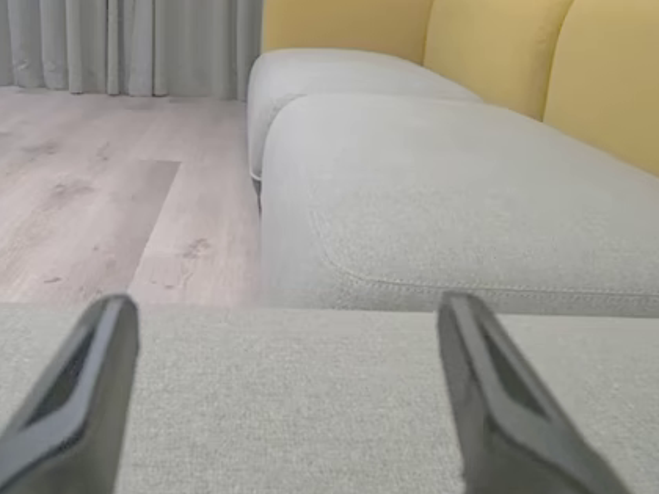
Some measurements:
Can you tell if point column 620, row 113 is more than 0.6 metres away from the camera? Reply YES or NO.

YES

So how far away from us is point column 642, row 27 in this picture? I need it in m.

1.34 metres

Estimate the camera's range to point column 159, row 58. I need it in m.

3.66 metres

